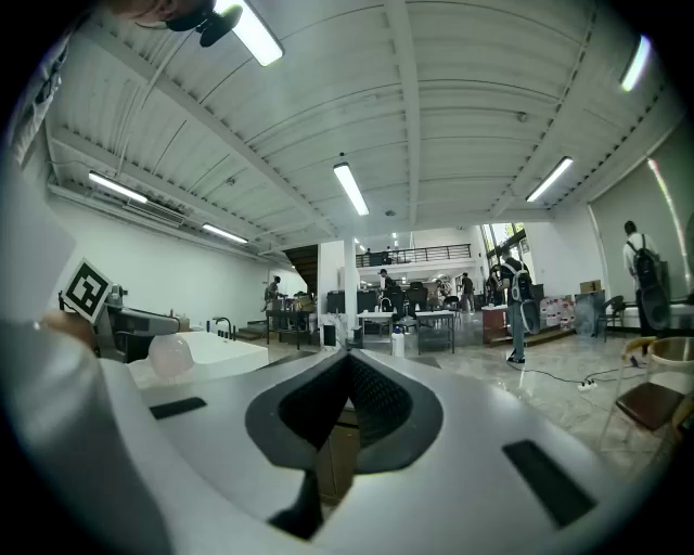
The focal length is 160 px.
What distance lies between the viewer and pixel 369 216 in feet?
14.17

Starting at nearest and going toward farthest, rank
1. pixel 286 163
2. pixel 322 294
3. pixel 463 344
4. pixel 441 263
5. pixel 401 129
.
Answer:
pixel 401 129, pixel 286 163, pixel 463 344, pixel 322 294, pixel 441 263

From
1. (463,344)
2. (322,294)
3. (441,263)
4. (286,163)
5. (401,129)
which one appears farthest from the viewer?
(441,263)

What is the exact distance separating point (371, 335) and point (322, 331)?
1.40m

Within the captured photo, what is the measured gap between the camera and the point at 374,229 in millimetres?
4722

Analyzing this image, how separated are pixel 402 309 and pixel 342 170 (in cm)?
394.7

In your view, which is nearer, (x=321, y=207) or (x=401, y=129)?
(x=401, y=129)

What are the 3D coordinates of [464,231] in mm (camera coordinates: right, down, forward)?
(5540, -1946, 6855)

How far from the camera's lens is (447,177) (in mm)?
2670

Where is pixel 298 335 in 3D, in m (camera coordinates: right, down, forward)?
(-1.521, 1.916, 4.648)

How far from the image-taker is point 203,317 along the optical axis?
176.11 inches

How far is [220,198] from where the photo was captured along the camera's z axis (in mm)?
3017

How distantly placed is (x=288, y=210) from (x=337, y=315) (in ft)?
9.54

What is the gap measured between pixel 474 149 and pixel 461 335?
13.824 feet

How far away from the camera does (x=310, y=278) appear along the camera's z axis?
6553mm

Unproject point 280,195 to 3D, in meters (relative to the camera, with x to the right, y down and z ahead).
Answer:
(-1.502, -1.661, 3.244)

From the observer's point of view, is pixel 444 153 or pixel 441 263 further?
pixel 441 263

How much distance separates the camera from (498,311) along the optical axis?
3133 millimetres

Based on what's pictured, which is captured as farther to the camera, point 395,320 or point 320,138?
point 395,320

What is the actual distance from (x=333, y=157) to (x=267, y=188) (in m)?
1.55

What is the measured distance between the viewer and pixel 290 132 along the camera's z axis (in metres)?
1.81

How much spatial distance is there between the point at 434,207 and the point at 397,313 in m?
3.08

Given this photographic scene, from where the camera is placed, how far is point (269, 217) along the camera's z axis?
410.3cm
